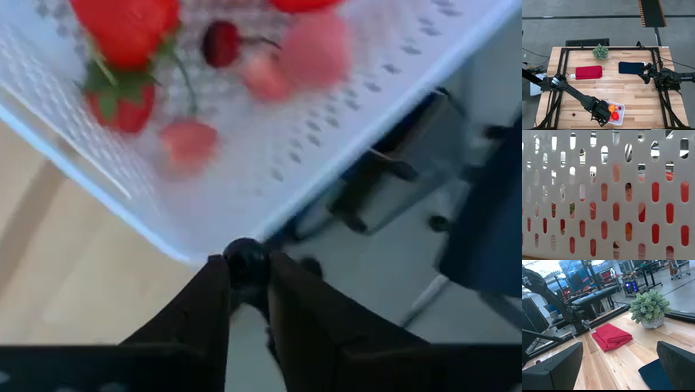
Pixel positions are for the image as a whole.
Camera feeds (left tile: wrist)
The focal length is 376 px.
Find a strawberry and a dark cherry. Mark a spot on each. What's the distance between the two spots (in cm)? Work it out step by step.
Strawberry: at (127, 26), depth: about 15.8 cm
Dark cherry: at (220, 42), depth: about 18.5 cm
Offset across the image: about 4.0 cm
Depth offset = 18.5 - 15.8 = 2.7 cm
Total distance = sqrt(offset across the image^2 + depth offset^2) = sqrt(4.0^2 + 2.7^2) = 4.8 cm
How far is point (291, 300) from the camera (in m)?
0.08
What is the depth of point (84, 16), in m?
0.15
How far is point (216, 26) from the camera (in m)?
0.18
